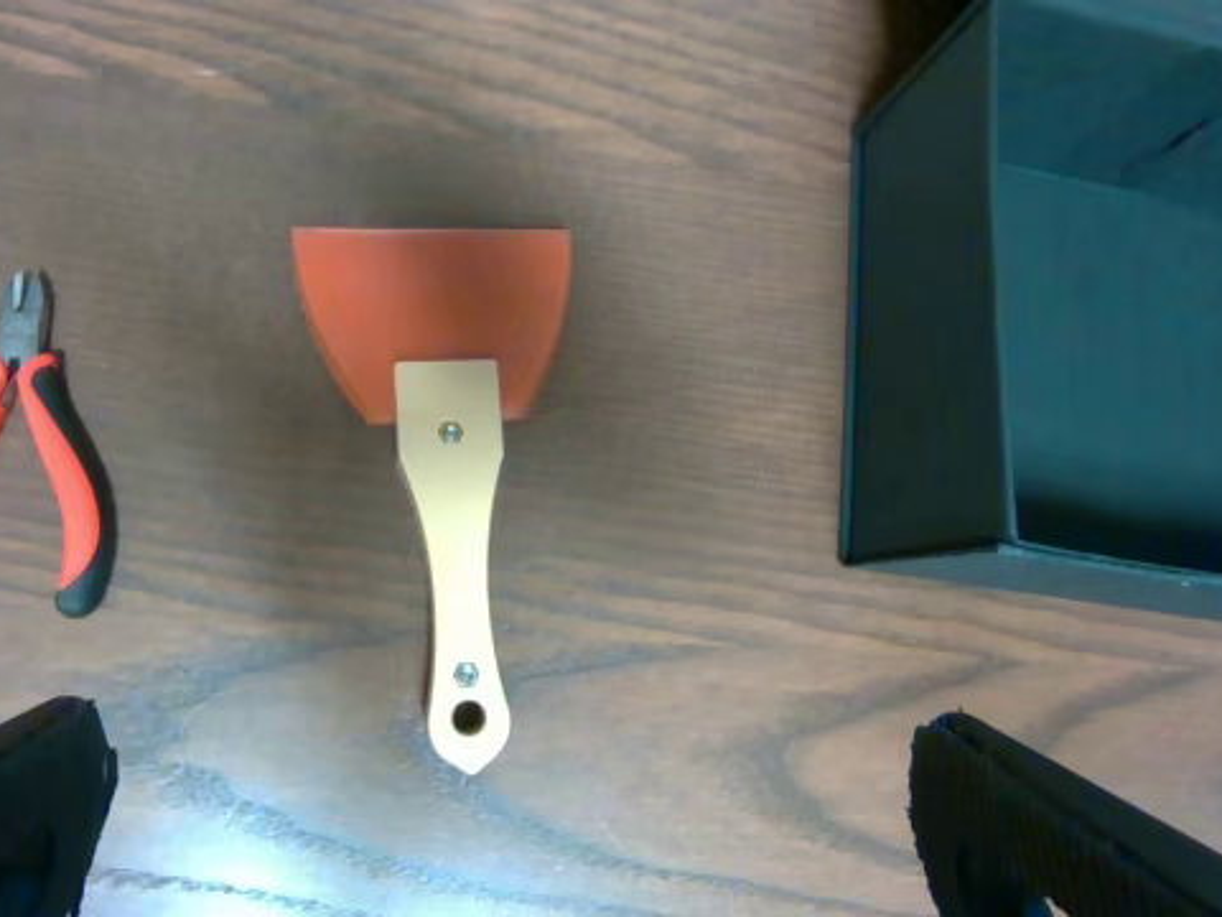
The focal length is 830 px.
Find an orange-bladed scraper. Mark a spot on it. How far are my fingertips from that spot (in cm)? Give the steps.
Where the fingertips would meet: at (507, 753), depth ≈ 9.5 cm
Orange-bladed scraper: at (434, 301), depth ≈ 28.0 cm
Forward = object depth - fingertip depth = 28.0 - 9.5 = 18.5 cm
Right of the fingertips ≈ -2.7 cm
Down from the fingertips ≈ -8.7 cm
Total distance = √(forward² + right² + down²) = √(18.5² + (-2.7)² + (-8.7)²) = 20.6 cm
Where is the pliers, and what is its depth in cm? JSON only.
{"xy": [19, 357], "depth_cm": 25.4}
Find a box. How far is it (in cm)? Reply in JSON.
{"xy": [1083, 429], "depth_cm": 32.1}
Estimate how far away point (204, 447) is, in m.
0.267
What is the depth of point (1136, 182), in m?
0.342
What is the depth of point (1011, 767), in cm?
7.8
